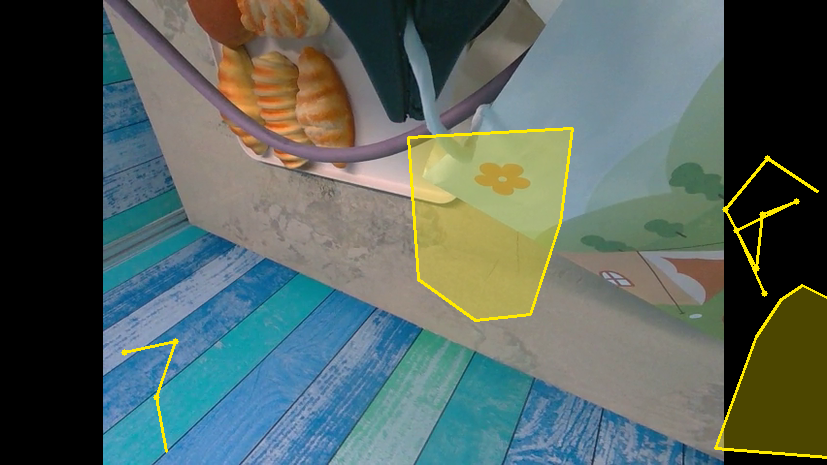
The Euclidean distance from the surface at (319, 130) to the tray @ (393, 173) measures 4.0 in.
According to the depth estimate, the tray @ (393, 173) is 18.8 in from the camera.
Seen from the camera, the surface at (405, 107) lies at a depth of 3.3 in.
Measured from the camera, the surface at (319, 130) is 17.7 in away.
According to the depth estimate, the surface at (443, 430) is 19.7 in from the camera.
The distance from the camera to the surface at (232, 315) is 26.5 in.
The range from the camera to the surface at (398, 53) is 2.5 in.
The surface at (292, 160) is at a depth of 20.2 in.
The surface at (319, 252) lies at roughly 25.7 in from the camera.
